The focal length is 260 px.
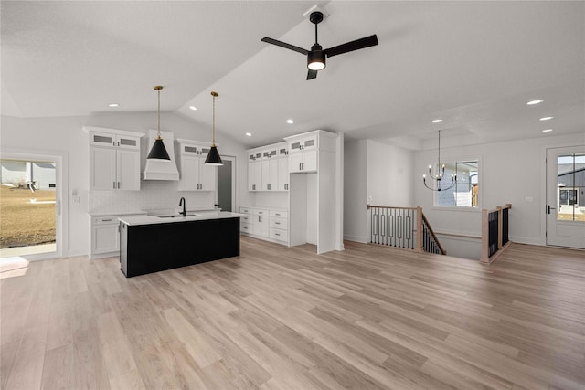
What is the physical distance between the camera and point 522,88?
3.66 m

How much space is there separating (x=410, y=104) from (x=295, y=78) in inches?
80.1

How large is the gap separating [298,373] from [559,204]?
25.7 feet

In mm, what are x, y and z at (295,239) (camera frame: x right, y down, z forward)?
(82, 1143, 6609)

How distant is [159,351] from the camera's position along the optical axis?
221cm

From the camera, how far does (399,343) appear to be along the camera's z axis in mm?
2322

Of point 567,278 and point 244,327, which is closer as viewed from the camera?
point 244,327

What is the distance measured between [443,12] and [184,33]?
9.12 feet

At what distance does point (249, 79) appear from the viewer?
4.51 m

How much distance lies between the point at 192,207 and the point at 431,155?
7581mm

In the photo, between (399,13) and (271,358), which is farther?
(399,13)

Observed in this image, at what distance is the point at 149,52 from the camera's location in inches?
129

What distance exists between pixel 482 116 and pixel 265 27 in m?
4.38

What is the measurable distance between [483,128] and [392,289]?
4584 mm

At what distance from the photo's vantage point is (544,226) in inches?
254

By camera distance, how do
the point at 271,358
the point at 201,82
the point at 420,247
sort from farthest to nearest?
the point at 420,247
the point at 201,82
the point at 271,358

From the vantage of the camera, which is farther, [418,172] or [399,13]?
[418,172]

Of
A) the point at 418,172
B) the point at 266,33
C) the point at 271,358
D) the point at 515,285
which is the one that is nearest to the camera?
the point at 271,358

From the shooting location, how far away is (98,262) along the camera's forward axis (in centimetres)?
504

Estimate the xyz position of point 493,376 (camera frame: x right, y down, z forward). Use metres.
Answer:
(1.47, 1.34, 1.90)

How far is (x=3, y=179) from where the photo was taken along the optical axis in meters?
4.88

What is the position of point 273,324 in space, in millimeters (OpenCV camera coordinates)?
(-193, 1335, 2664)

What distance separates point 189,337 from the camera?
7.95 ft
